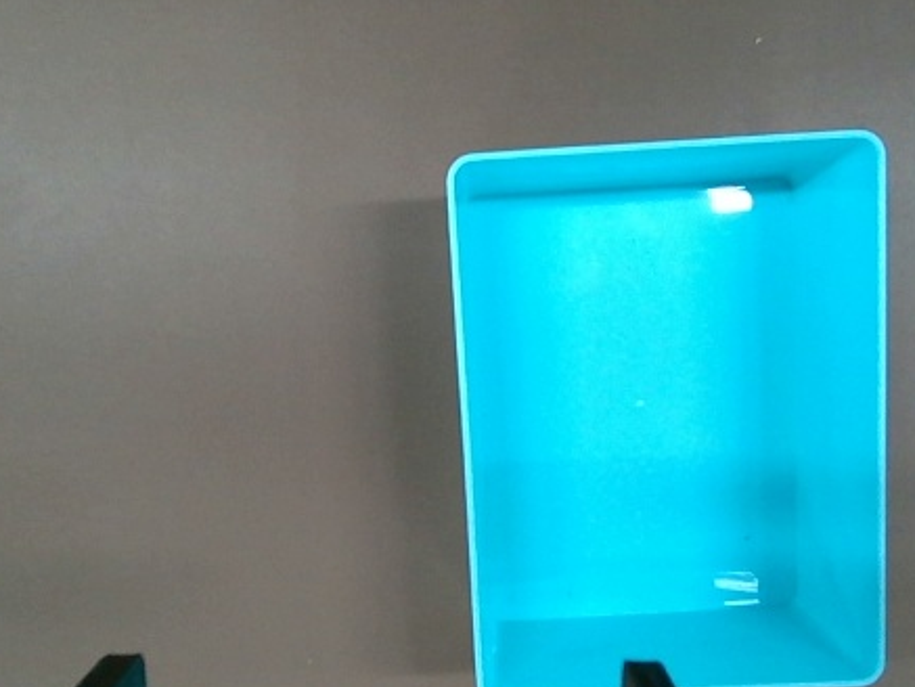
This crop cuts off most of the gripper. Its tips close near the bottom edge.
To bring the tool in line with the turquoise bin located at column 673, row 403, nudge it right.
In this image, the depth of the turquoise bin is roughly 549 millimetres.
